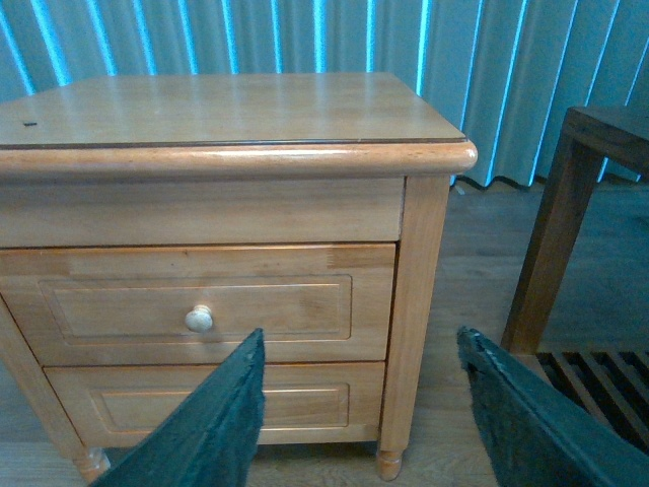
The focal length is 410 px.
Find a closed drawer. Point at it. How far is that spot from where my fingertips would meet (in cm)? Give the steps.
Where the fingertips would meet: at (356, 339), depth ~ 10.0 cm
Closed drawer: at (198, 305), depth ~ 39.1 cm
Forward = object depth - fingertip depth = 39.1 - 10.0 = 29.1 cm
Right of the fingertips ~ -13.1 cm
Down from the fingertips ~ 3.3 cm
Total distance = sqrt(forward**2 + right**2 + down**2) = sqrt(29.1**2 + (-13.1)**2 + 3.3**2) = 32.1 cm
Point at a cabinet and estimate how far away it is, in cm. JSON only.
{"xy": [426, 264], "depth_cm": 37.1}
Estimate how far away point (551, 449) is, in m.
0.067
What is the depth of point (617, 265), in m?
1.015
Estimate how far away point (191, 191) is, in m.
0.327
